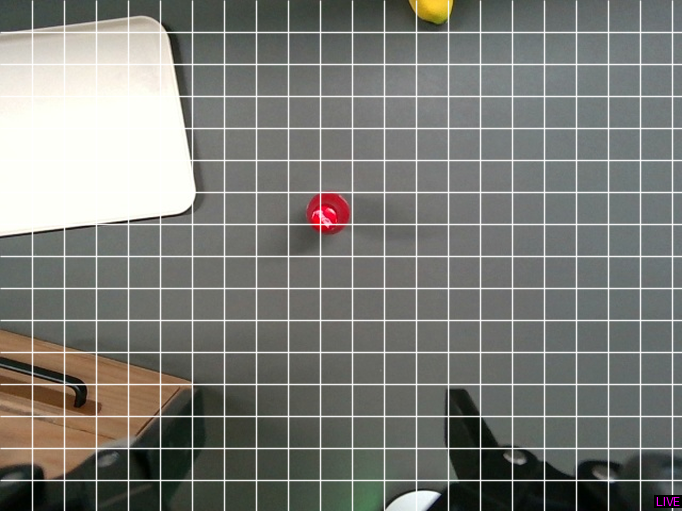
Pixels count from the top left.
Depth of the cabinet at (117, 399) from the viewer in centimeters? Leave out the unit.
55.6

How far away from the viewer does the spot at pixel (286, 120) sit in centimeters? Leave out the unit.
58.1

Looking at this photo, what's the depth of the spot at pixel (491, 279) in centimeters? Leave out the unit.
62.3

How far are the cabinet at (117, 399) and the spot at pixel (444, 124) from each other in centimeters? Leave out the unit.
59.5

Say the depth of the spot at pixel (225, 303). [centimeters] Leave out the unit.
62.5

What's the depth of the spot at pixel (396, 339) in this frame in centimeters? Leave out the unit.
63.7

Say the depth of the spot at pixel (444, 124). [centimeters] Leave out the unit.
58.4

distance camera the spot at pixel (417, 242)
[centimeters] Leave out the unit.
61.2

